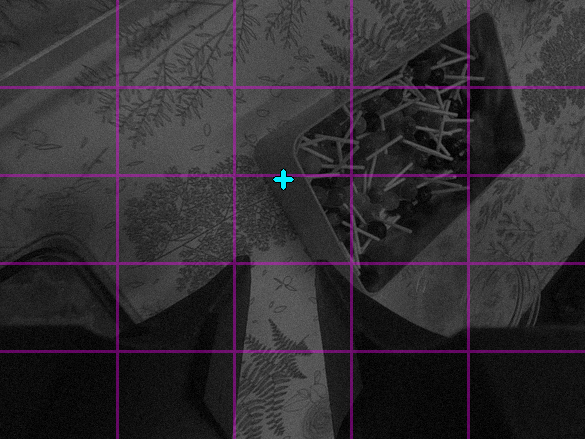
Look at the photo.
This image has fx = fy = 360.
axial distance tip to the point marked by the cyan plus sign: 7.6 centimetres
